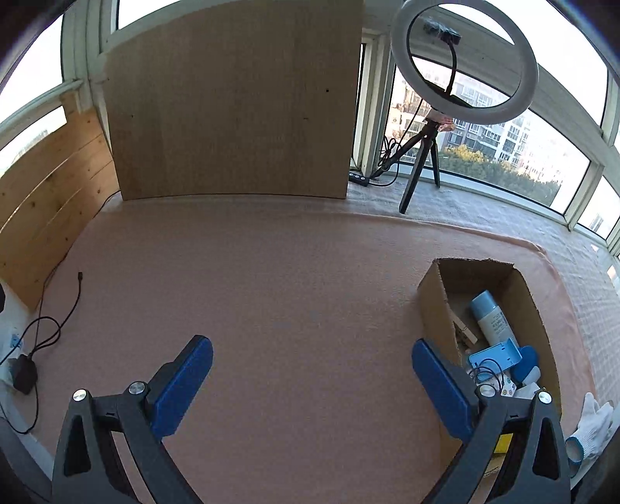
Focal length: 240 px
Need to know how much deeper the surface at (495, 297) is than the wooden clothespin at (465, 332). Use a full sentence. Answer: The depth gap between the wooden clothespin at (465, 332) and the farther surface at (495, 297) is 0.048 meters.
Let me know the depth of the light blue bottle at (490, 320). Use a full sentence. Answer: Seen from the camera, the light blue bottle at (490, 320) lies at a depth of 0.246 meters.
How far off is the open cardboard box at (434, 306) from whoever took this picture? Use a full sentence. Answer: Relative to the camera, the open cardboard box at (434, 306) sits at a depth of 0.257 meters.
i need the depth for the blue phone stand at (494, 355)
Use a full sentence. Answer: Relative to the camera, the blue phone stand at (494, 355) sits at a depth of 0.213 meters.
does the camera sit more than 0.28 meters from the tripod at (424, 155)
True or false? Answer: true
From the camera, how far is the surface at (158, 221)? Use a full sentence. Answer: The distance between the lens and the surface at (158, 221) is 0.405 meters.
